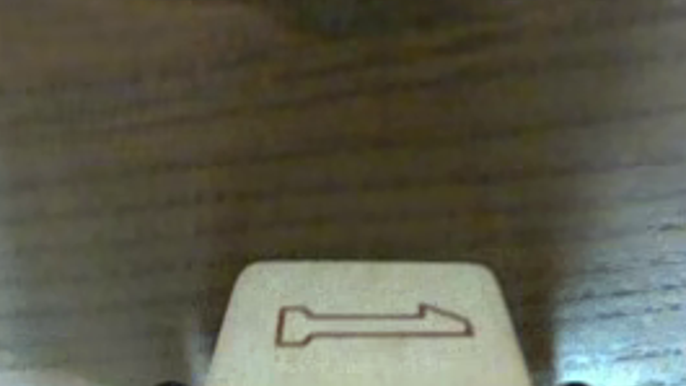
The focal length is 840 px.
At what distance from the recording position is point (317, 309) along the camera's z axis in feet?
0.285

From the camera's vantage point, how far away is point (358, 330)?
83 mm

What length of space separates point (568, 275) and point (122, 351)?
0.173ft

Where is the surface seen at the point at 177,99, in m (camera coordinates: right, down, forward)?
(-0.018, -0.010, 0.090)

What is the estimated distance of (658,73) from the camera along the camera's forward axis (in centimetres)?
8.9

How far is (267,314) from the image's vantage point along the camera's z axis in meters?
0.086

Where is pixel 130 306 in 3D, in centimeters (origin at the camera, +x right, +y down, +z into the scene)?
(-2.4, 1.3, 9.9)

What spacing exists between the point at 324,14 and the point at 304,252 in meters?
0.027

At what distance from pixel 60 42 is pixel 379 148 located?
0.117 feet

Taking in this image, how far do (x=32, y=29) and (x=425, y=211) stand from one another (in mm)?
46

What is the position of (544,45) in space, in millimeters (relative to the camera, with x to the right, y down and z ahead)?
(21, -16, 88)

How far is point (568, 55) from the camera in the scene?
88 mm

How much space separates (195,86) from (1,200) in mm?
26

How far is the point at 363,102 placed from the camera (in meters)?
0.090

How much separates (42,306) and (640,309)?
0.228ft

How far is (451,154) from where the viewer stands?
0.092m

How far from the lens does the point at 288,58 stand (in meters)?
0.089

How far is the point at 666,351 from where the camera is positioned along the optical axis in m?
0.101
